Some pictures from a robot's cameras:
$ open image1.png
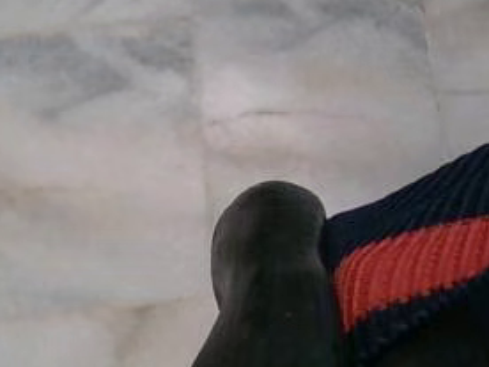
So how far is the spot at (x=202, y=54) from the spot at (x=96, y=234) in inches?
10 in

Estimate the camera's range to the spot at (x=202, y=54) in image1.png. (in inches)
34 in

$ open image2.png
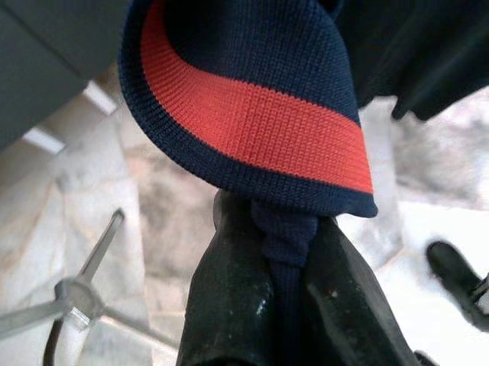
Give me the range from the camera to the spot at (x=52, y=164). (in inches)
34 in

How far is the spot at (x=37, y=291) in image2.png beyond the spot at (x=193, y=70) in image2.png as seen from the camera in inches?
28 in

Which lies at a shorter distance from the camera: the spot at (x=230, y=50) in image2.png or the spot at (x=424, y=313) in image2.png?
the spot at (x=230, y=50) in image2.png

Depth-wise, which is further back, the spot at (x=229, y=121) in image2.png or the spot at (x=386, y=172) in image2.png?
the spot at (x=386, y=172) in image2.png

